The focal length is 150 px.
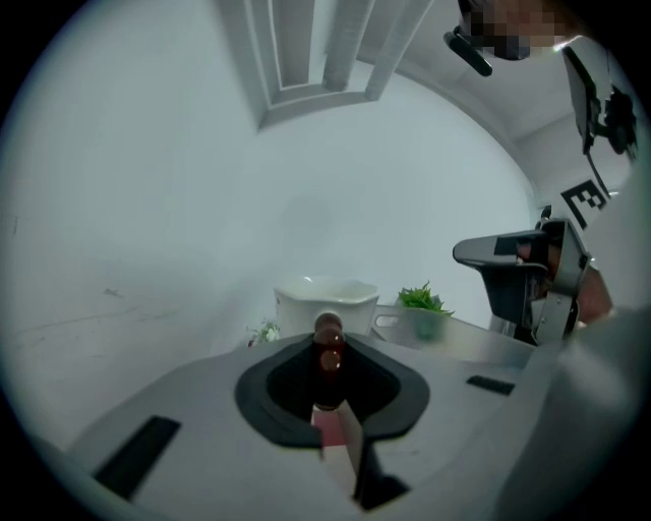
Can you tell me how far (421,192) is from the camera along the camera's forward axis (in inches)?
23.19

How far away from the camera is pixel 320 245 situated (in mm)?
535

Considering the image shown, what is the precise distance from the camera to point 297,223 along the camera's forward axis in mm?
524

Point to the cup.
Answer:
(326,302)

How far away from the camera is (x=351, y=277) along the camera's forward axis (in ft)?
1.798

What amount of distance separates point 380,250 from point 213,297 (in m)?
0.651

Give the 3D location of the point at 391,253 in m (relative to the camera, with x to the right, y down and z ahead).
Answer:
(0.249, -0.024, 0.568)

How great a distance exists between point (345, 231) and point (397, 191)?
11.43 inches

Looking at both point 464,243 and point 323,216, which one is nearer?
point 464,243

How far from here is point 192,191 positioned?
296 millimetres

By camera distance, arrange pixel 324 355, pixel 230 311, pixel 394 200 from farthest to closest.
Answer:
pixel 394 200
pixel 230 311
pixel 324 355

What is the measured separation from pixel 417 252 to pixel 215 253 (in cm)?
77.1

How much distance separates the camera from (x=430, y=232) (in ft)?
1.947

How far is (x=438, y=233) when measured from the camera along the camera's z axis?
0.600m

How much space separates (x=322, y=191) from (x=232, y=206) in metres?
0.339

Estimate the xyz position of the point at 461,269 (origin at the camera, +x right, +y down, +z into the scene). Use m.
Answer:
(0.672, 0.046, 0.620)

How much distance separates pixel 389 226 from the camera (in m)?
0.567

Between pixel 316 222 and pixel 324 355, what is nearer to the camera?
pixel 324 355
